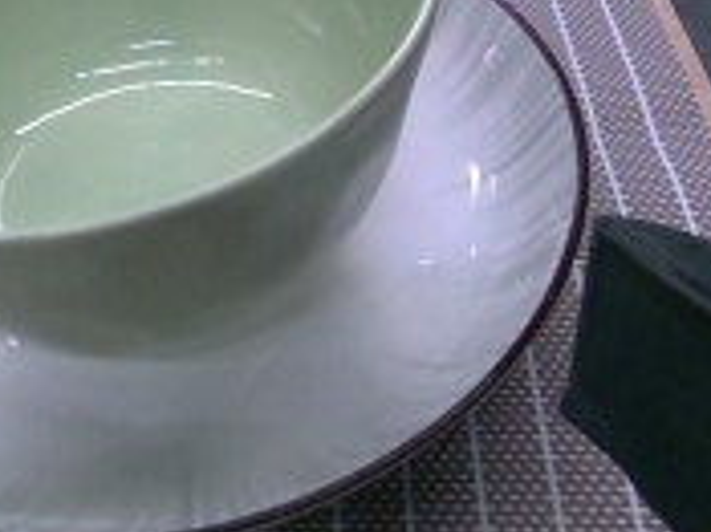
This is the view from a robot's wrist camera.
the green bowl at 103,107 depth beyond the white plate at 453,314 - 30 mm
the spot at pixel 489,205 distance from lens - 195 mm
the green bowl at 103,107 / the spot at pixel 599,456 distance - 132 mm
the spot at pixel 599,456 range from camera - 176 mm
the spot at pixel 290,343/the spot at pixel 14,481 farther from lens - the spot at pixel 290,343
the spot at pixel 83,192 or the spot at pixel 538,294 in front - the spot at pixel 538,294
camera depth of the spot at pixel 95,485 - 156 mm
